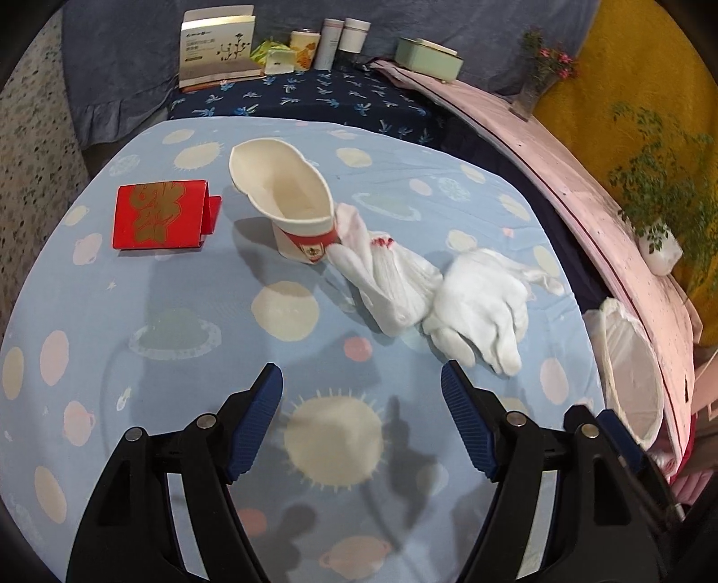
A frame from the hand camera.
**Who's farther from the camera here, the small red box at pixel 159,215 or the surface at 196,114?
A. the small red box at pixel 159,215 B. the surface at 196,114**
B

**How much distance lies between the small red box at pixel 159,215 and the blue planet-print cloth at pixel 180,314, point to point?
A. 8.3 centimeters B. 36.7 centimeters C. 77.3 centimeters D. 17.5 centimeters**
A

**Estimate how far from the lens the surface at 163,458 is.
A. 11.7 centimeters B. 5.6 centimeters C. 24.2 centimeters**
B

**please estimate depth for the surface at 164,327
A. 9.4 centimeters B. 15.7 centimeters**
B

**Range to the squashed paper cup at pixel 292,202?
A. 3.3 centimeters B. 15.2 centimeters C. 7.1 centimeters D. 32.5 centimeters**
B

